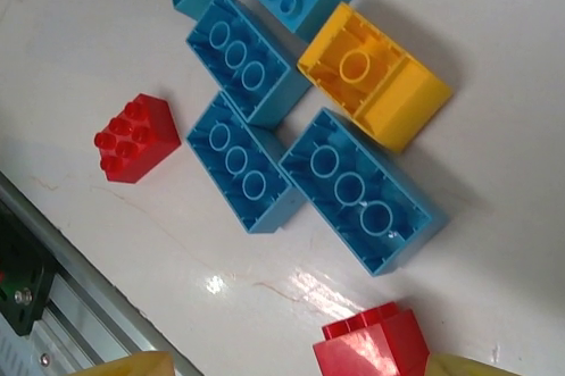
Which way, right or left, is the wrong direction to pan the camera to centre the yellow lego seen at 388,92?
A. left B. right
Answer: A. left
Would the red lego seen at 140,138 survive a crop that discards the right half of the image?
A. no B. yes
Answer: B. yes
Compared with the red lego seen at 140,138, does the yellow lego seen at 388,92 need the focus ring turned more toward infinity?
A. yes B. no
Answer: B. no
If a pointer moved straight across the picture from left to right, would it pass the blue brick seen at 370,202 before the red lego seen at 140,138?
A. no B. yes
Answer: A. no
